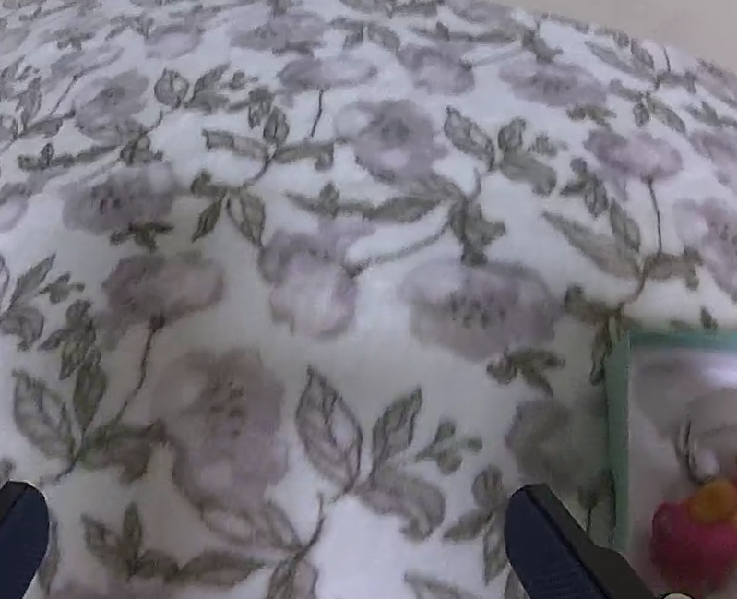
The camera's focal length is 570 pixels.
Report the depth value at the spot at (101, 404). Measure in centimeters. roughly 23.8 centimeters
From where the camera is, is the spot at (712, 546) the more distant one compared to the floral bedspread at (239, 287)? no
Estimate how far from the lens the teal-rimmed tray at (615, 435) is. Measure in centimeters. roughly 21.5 centimeters
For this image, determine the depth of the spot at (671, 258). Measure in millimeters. roughly 281 millimeters
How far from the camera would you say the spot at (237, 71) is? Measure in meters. roughly 0.376 meters
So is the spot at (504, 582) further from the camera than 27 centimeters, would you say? no
